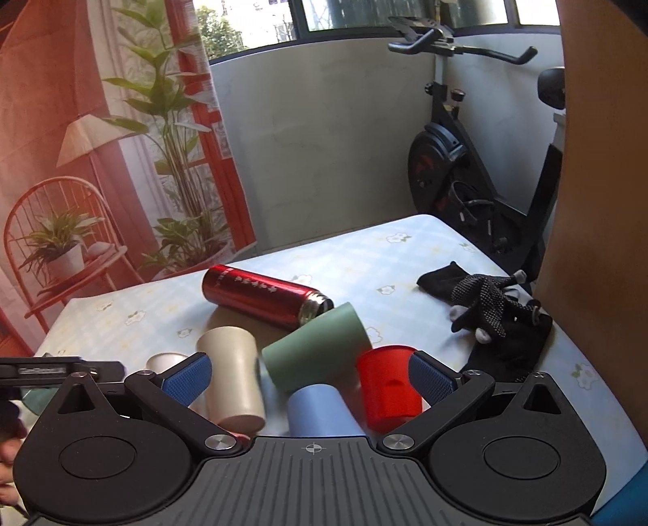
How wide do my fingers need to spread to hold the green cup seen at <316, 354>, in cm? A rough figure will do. A gripper closing on the green cup seen at <316, 354> needs an opening of about 6cm.
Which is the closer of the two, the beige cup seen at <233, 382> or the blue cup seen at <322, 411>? The nearer to the camera, of the beige cup seen at <233, 382> and the blue cup seen at <322, 411>, is the blue cup.
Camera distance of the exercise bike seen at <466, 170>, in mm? The exercise bike seen at <466, 170> is at a depth of 939mm.
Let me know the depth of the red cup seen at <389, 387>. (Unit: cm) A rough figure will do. Relative to the camera, the red cup seen at <389, 387> sits at a depth of 25cm.
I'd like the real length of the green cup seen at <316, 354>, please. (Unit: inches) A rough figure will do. The longest measurement of the green cup seen at <316, 354> is around 4in.
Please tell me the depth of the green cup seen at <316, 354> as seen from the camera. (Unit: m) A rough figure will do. The z-distance from the camera to the green cup seen at <316, 354> is 0.30m.
